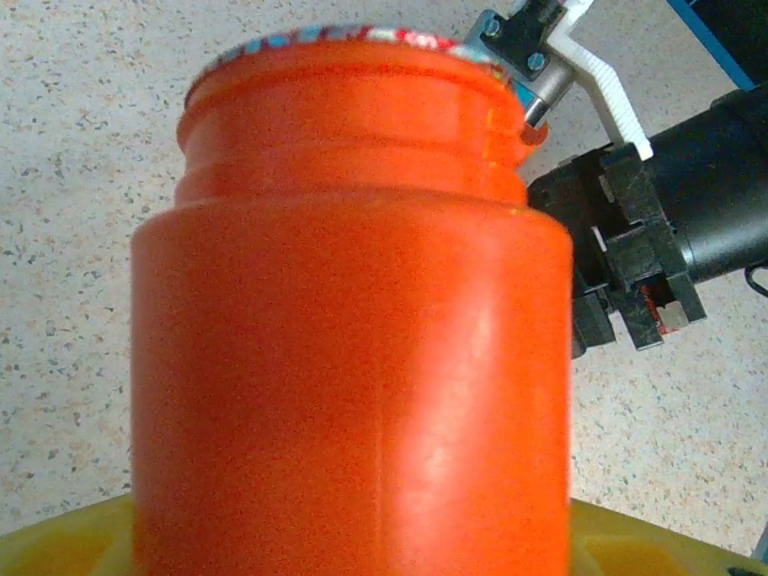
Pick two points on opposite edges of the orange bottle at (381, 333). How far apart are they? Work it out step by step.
True span ≈ 5.0 cm
Opposite edges: (132, 331), (571, 335)
Apparent span = √((571 - 132)² + (335 - 331)²) = 439 px
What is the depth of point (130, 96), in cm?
23.7
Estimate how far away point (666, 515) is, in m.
0.266
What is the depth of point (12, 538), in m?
0.066
